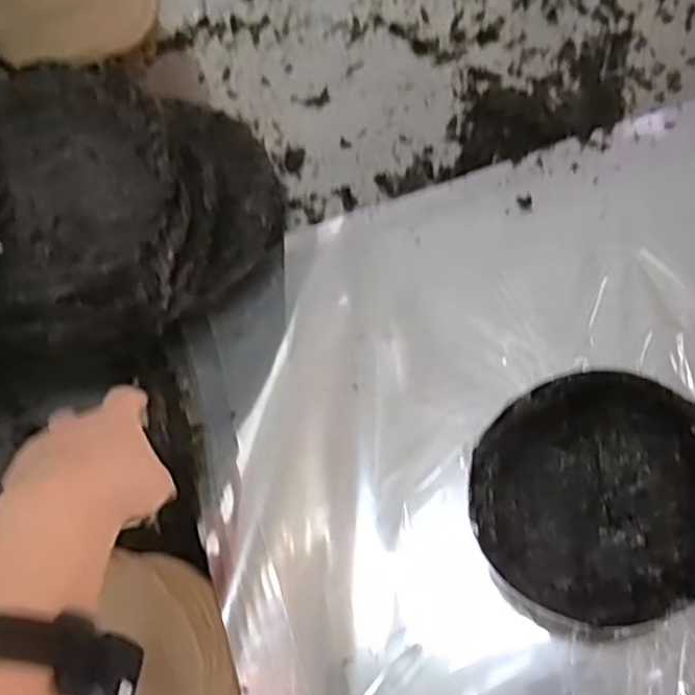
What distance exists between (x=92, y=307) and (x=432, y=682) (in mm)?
350

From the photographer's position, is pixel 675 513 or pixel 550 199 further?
pixel 550 199

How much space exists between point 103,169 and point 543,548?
41.5cm

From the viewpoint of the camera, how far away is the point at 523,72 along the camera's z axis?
643mm

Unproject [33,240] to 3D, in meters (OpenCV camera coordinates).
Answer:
(-0.203, -0.061, 0.552)

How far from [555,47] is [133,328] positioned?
0.439 metres

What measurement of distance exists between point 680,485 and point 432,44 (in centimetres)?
47.0

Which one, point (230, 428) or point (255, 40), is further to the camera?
point (255, 40)

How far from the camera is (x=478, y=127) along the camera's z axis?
2.036 feet

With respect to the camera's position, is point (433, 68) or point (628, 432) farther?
point (433, 68)

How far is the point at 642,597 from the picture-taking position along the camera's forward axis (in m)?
0.366

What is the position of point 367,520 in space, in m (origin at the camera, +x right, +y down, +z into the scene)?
(0.016, 0.124, 0.466)

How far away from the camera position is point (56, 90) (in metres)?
0.615

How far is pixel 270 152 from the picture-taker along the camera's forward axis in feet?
2.181

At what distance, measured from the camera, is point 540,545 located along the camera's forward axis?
0.417m

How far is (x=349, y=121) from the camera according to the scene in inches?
26.16

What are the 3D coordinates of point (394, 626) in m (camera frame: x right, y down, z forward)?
(0.033, 0.197, 0.444)

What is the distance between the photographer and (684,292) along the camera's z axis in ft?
1.614

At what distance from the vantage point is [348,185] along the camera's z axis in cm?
63.2

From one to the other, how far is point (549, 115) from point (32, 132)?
397 mm

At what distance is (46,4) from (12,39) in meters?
0.047

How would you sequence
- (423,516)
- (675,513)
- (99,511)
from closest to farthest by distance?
(99,511) → (675,513) → (423,516)

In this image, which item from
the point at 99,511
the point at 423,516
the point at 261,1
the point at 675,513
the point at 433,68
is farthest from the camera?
the point at 261,1
